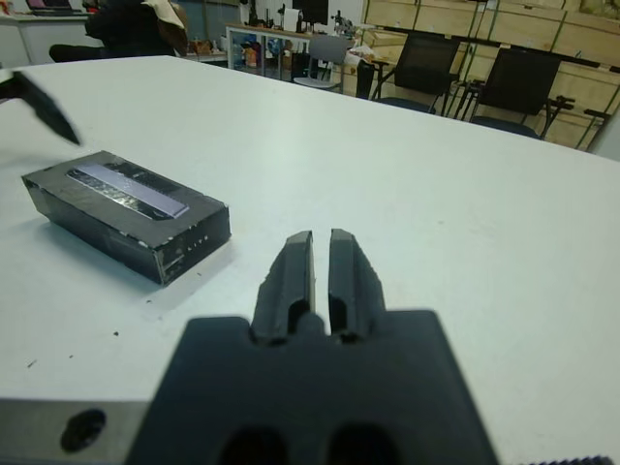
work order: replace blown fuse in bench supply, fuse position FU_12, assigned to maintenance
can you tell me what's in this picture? a dark gripper points out over a big white table with a worn black box on the left, and there are chairs and a cluttered workspace in the background.
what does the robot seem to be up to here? working with a black box on a table
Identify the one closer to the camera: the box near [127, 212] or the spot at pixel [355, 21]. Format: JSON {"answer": "box near [127, 212]"}
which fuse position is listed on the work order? the fuse position listed is FU_12.
